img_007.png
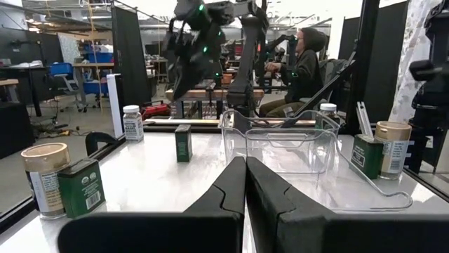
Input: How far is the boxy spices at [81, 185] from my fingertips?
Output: roughly 358mm
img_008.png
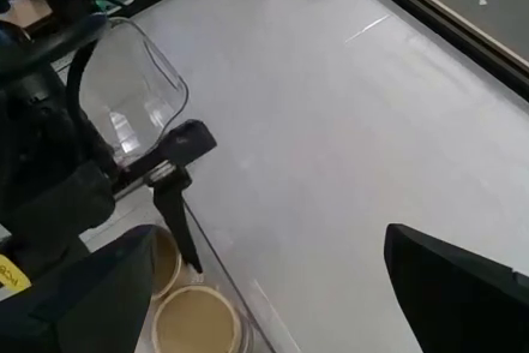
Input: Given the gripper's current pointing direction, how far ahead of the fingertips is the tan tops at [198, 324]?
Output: roughly 121mm
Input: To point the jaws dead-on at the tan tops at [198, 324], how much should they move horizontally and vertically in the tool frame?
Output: 36mm left; 137mm down
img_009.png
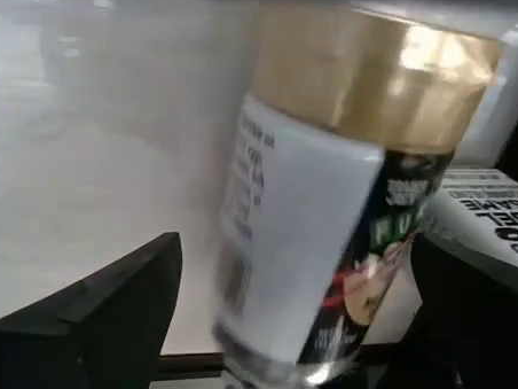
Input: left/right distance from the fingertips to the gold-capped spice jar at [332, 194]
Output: 6mm right
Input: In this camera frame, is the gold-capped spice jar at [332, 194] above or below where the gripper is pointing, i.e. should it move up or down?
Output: up
